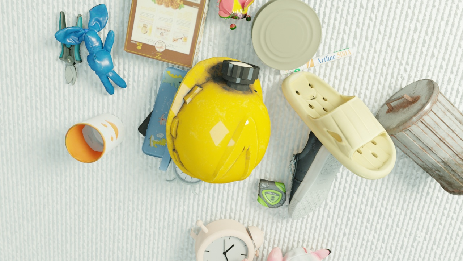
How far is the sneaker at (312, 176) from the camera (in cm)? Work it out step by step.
Edges: (324, 146), (290, 216)
Actual size across the view ≈ 16.2 cm
Size in pixels = sqrt((324 - 290)^2 + (216 - 146)^2) = 78 px
Focal length ≈ 330 px
Depth = focal length * actual size / size in pixels = 330 * 16.2 / 78 = 68.5 cm
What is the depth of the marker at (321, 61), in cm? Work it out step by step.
Edges: (280, 72), (353, 50)
Actual size across the view ≈ 15.3 cm
Size in pixels = sqrt((353 - 280)^2 + (72 - 50)^2) = 76 px
Depth = focal length * actual size / size in pixels = 330 * 15.3 / 76 = 66.4 cm
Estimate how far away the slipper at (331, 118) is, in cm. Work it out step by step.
Edges: (298, 71), (385, 175)
Actual size across the view ≈ 24.3 cm
Size in pixels = sqrt((385 - 298)^2 + (175 - 71)^2) = 136 px
Depth = focal length * actual size / size in pixels = 330 * 24.3 / 136 = 59.0 cm
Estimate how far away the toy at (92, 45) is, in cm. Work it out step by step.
Edges: (69, 26), (113, 93)
Actual size across the view ≈ 16.3 cm
Size in pixels = sqrt((113 - 69)^2 + (93 - 26)^2) = 80 px
Depth = focal length * actual size / size in pixels = 330 * 16.3 / 80 = 67.2 cm
